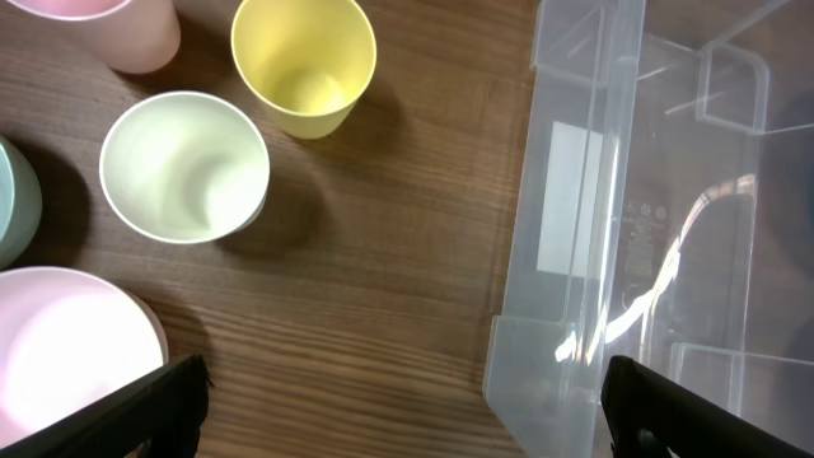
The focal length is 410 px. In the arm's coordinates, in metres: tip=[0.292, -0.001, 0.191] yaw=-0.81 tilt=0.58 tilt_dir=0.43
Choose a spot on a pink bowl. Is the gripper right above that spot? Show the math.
Pink bowl: at (83, 341)
Going straight down, the gripper lands at: (344, 300)
Gap right in the image ≈ -0.165 m
Gap up in the image ≈ -0.025 m
Image right, in the arm's axes = (cos(yaw), sin(yaw)) = (cos(-0.81), sin(-0.81)) = (0.689, -0.724)
Image up, in the arm's axes = (-sin(yaw), cos(yaw)) = (0.724, 0.689)
Move = gap right × image right + gap up × image up = -0.165 × (0.689, -0.724) + (-0.025) × (0.724, 0.689) = (-0.132, 0.102) m
Target = tip + move = (0.292, -0.001) + (-0.132, 0.102) = (0.160, 0.101) m
Distance to move = √((-0.132)² + 0.102²) = 0.167 m
Lined up (within 0.02 m)? 0.167 ≥ 0.02, so no
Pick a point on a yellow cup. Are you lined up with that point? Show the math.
Yellow cup: at (303, 40)
Going straight down, the gripper lands at: (344, 300)
Gap right in the image ≈ -0.034 m
Gap up in the image ≈ 0.172 m
Image right, in the arm's axes = (cos(yaw), sin(yaw)) = (cos(-0.81), sin(-0.81)) = (0.689, -0.724)
Image up, in the arm's axes = (-sin(yaw), cos(yaw)) = (0.724, 0.689)
Move = gap right × image right + gap up × image up = -0.034 × (0.689, -0.724) + 0.172 × (0.724, 0.689) = (0.101, 0.143) m
Target = tip + move = (0.292, -0.001) + (0.101, 0.143) = (0.393, 0.142) m
Distance to move = √(0.101² + 0.143²) = 0.175 m
Lined up (within 0.02 m)? 0.175 ≥ 0.02, so no
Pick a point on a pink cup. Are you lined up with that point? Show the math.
Pink cup: at (125, 31)
Going straight down, the gripper lands at: (344, 300)
Gap right in the image ≈ -0.125 m
Gap up in the image ≈ 0.148 m
Image right, in the arm's axes = (cos(yaw), sin(yaw)) = (cos(-0.81), sin(-0.81)) = (0.689, -0.724)
Image up, in the arm's axes = (-sin(yaw), cos(yaw)) = (0.724, 0.689)
Move = gap right × image right + gap up × image up = -0.125 × (0.689, -0.724) + 0.148 × (0.724, 0.689) = (0.021, 0.192) m
Target = tip + move = (0.292, -0.001) + (0.021, 0.192) = (0.313, 0.191) m
Distance to move = √(0.021² + 0.192²) = 0.193 m
Lined up (within 0.02 m)? 0.193 ≥ 0.02, so no
